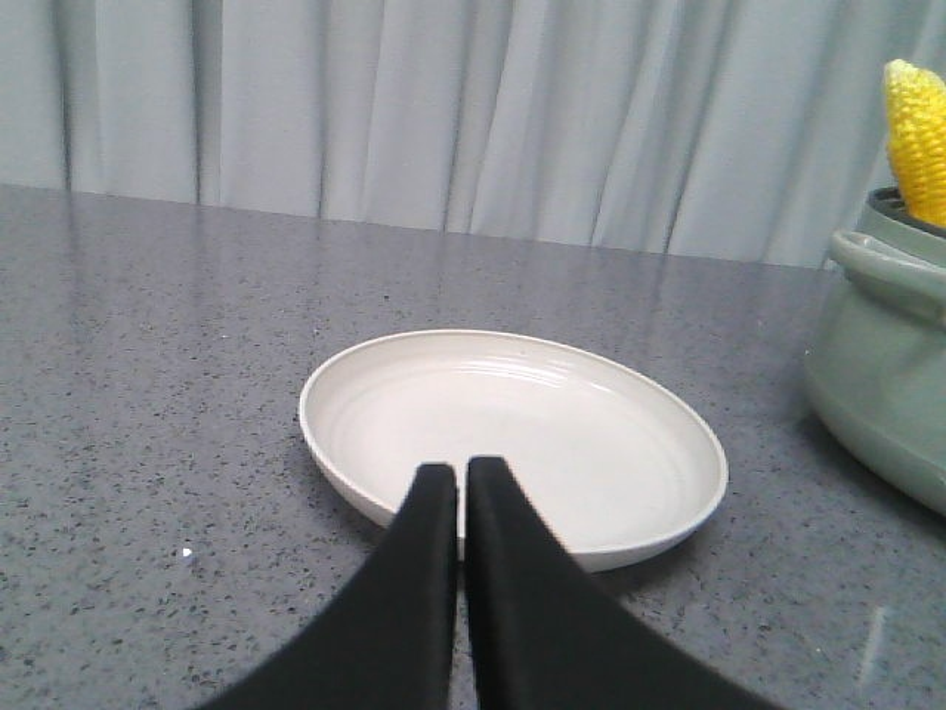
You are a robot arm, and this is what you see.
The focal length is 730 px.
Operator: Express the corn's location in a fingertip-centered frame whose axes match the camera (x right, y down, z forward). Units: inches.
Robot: (8.6, -5.7, 9.3)
